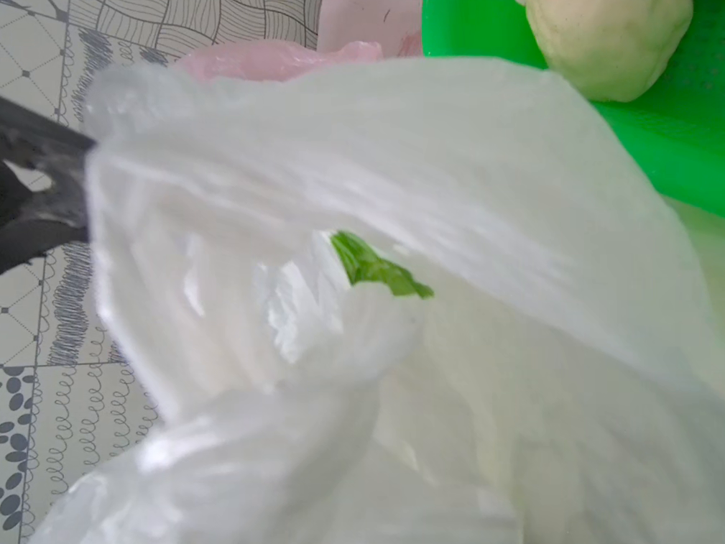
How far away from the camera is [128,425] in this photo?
0.684 metres

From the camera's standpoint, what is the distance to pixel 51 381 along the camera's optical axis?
637mm

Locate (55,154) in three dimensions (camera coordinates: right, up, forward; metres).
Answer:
(-0.047, 0.018, 0.088)

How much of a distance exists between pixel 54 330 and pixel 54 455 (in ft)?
0.462

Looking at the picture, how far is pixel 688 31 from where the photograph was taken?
0.723ft

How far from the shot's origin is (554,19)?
0.222 m

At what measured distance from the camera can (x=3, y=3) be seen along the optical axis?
0.563 metres

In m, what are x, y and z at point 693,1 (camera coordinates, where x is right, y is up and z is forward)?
(0.170, 0.131, 0.218)

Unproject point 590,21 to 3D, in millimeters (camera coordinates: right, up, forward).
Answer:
(105, 108, 205)

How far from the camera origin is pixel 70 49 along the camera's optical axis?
1.937 feet

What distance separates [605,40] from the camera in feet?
0.671

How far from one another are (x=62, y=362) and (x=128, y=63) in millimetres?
328

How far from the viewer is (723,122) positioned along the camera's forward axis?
203 millimetres

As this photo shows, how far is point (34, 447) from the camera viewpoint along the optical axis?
643 millimetres
